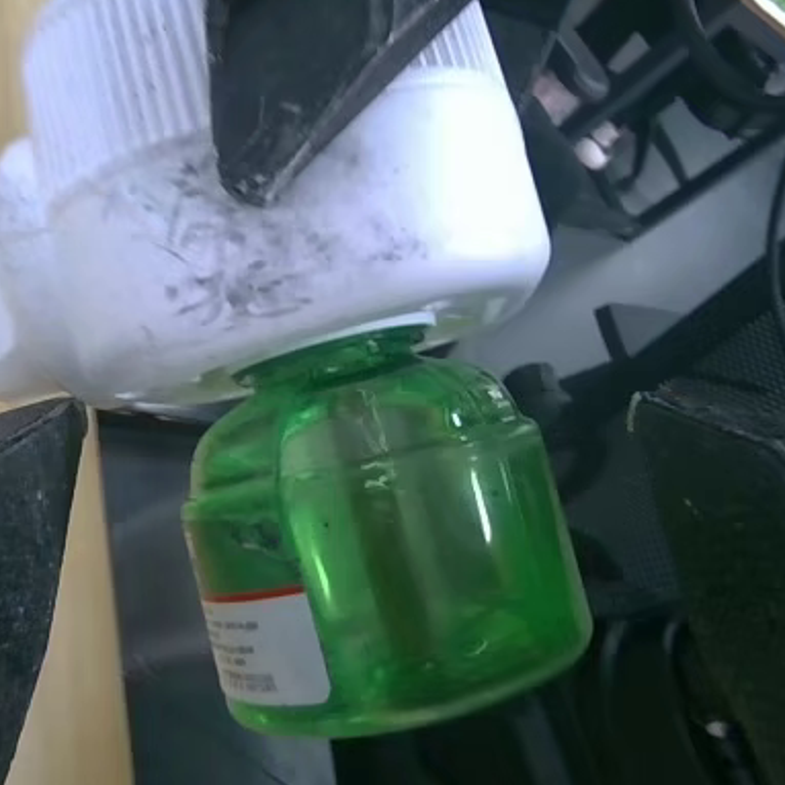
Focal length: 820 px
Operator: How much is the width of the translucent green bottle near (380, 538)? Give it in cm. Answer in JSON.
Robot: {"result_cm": 4.0}
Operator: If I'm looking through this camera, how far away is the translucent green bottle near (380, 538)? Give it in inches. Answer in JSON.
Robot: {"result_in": 3.3}
